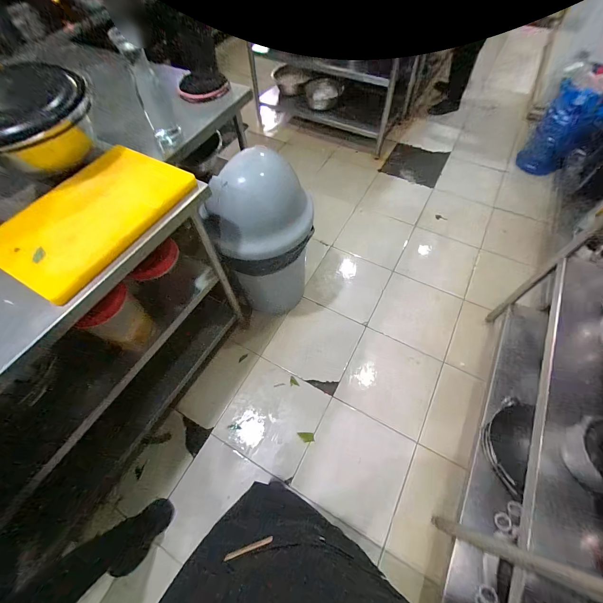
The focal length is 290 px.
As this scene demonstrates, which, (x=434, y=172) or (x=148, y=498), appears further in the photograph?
(x=434, y=172)

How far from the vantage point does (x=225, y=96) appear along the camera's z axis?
1.203 metres

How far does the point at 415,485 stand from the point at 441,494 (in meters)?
0.101

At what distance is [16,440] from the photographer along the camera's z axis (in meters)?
0.714

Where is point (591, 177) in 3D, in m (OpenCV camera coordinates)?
(1.921, -0.823, 1.896)

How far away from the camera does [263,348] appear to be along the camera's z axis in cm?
154.0

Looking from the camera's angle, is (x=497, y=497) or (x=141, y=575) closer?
(x=497, y=497)

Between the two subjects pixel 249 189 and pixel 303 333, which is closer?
pixel 249 189

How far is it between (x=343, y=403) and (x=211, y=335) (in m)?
0.718

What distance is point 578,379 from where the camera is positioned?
926 mm

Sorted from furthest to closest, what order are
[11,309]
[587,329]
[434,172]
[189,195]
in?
1. [434,172]
2. [587,329]
3. [11,309]
4. [189,195]

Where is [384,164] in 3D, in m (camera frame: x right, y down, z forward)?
(0.693, -1.142, 2.393)

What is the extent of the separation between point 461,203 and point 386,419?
157.4 cm

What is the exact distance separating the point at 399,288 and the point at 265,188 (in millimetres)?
1092

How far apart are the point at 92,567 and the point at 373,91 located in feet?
10.742

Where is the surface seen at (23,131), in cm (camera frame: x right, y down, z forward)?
(-70.6, -43.1, 72.7)

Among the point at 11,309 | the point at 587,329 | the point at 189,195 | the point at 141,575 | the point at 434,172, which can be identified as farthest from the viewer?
the point at 434,172

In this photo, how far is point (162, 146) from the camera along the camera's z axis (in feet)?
3.310

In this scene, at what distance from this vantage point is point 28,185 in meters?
0.885

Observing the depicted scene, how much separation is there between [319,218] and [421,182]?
1.047 metres

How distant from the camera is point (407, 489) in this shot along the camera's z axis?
121.5 cm

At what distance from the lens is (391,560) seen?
1092 mm

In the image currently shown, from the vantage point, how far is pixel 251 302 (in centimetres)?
151.5
